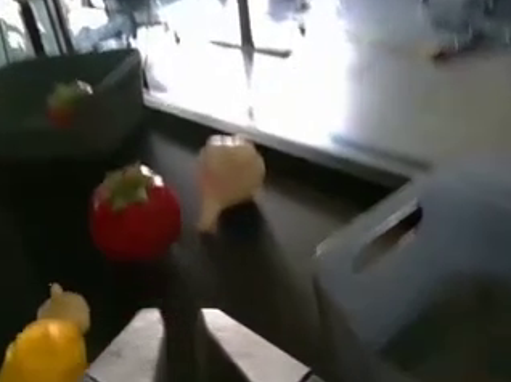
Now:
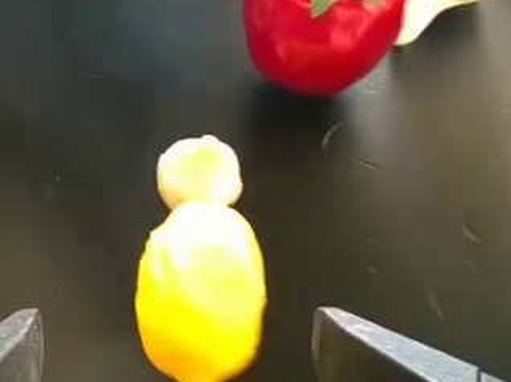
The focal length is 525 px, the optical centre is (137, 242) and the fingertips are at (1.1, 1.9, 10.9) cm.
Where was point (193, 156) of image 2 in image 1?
[54, 300]
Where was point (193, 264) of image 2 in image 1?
[31, 348]
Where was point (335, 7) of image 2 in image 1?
[126, 210]
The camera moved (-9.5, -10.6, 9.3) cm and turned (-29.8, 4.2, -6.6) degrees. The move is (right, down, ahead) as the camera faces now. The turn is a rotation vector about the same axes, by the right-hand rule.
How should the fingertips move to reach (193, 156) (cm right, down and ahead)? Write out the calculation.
Same point in image 1: (54, 300)
Lens distortion: small
Without the rotation = (54, 300) rotated by (29.8, -4.2, 6.6) degrees = (14, -1)
Disparity in x = 14 - 193 = -179 px
Pixels from centre = 14 - 137 = -123 px
Depth = (focal length * move right - pixels from centre * move ahead) / disparity = (525 * (-9.5) - (-123) * 9.3) / (-179) = (-4987.5 - (-1143.9)) / (-179) = -3843.6 / (-179) = 21.5 cm
Right of the camera = (x - centre x) * depth / focal length = (193 - 137) * 21.5 / 525 = 2.3 cm
Down from the camera = (y - centre y) * depth / focal length = (156 - 242) * 21.5 / 525 = -3.5 cm
From the fingertips = (right, down, depth) - fingertips = (2.3, -3.5, 21.5) - (1.1, 1.9, 10.9) = (1.2, -5.4, 10.6) cm
Between the fingers? no
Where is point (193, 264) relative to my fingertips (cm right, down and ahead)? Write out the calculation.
Same point in image 1: (31, 348)
Lens distortion: small
Without the rotation = (31, 348) rotated by (29.8, -4.2, 6.6) degrees = (-11, 51)
Disparity in y = 51 - 264 = -213 px
Pixels from centre = 51 - 242 = -191 px
Depth = (focal length * move down - pixels from centre * move ahead) / disparity = (525 * (-10.6) - (-191) * 9.3) / (-213) = (-5565 - (-1776.3)) / (-213) = -3788.7 / (-213) = 17.8 cm
Right of the camera = (x - centre x) * depth / focal length = (193 - 137) * 17.8 / 525 = 1.9 cm
Down from the camera = (y - centre y) * depth / focal length = (264 - 242) * 17.8 / 525 = 0.7 cm
From the fingertips = (right, down, depth) - fingertips = (1.9, 0.7, 17.8) - (1.1, 1.9, 10.9) = (0.8, -1.2, 6.9) cm
Between the fingers? no
